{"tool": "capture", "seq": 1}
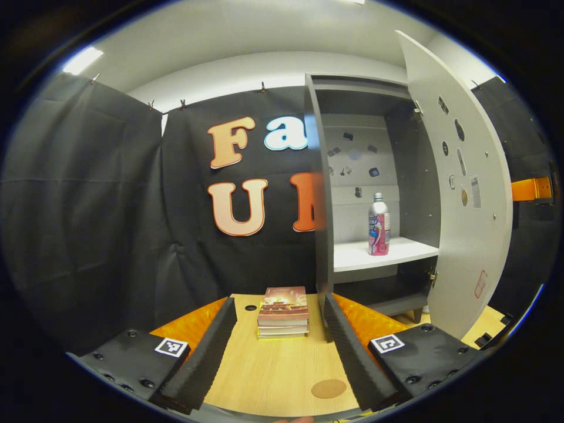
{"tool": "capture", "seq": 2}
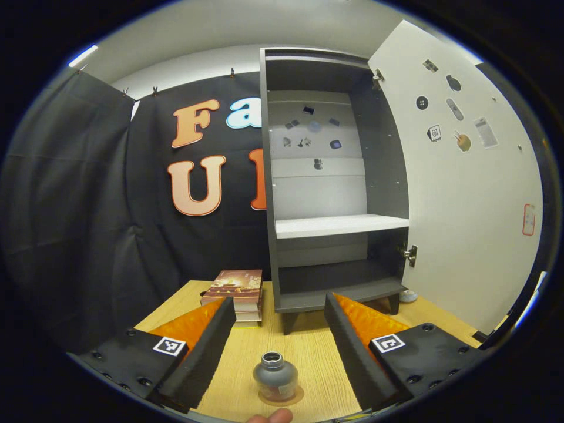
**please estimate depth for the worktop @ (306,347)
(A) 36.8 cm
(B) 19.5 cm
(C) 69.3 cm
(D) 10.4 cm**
(A) 36.8 cm

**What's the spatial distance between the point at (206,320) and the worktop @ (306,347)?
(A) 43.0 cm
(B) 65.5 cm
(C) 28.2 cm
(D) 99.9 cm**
(A) 43.0 cm

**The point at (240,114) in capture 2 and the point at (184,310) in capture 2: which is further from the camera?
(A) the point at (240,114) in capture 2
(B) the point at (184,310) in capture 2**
(A) the point at (240,114) in capture 2

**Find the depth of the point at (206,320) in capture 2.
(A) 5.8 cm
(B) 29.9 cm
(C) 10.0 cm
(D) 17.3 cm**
(C) 10.0 cm

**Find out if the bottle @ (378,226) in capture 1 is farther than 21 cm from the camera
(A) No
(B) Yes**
(B) Yes

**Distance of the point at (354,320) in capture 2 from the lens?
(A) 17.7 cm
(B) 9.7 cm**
(B) 9.7 cm

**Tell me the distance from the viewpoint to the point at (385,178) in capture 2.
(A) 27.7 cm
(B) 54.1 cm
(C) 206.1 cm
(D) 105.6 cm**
(B) 54.1 cm

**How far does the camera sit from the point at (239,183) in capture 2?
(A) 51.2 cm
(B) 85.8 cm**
(B) 85.8 cm

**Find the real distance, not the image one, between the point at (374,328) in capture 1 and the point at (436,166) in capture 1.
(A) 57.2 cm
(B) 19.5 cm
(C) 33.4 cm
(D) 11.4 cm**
(A) 57.2 cm

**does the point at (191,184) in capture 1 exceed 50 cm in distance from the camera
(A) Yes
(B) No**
(A) Yes

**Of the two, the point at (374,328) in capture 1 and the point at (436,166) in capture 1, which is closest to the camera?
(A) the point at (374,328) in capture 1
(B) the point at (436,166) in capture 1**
(A) the point at (374,328) in capture 1

